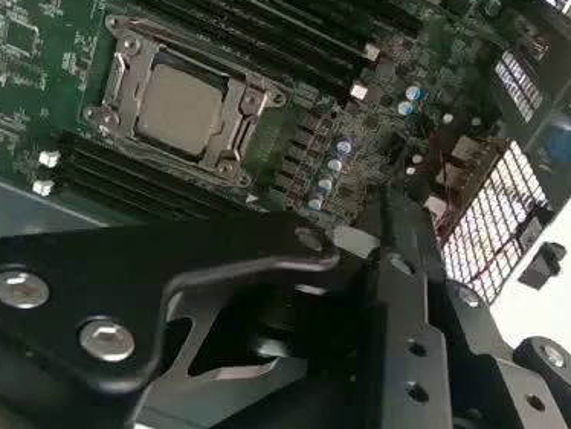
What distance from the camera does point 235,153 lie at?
1.185 ft

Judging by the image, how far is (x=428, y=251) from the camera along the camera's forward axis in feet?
0.47

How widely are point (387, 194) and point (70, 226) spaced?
0.872 feet

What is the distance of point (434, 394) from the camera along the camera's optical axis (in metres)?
0.08

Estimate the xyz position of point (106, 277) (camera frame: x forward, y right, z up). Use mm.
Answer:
(86, -25, -9)

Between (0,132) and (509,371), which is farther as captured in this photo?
(0,132)

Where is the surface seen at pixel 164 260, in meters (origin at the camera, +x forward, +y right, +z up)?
(0.094, -0.018, -0.007)

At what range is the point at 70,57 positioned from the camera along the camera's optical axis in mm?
352

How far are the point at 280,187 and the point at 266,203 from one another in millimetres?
17

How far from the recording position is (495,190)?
29.3 centimetres

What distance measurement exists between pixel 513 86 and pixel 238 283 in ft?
0.70

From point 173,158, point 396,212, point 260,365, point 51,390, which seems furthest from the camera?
point 173,158

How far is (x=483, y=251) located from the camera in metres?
0.27

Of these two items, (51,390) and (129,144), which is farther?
(129,144)

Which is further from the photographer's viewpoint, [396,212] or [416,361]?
[396,212]

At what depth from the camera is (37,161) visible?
386 mm

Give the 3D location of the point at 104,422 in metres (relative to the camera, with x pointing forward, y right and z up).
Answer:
(0.073, -0.021, -0.025)

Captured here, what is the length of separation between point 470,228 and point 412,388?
23.0 cm

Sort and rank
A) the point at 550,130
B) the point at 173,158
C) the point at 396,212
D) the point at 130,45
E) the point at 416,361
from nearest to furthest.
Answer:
the point at 416,361 → the point at 396,212 → the point at 550,130 → the point at 130,45 → the point at 173,158

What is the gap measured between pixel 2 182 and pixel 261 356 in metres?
0.33

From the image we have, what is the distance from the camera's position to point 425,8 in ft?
1.02

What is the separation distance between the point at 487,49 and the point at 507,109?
6.5 cm

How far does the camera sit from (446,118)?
0.33 meters
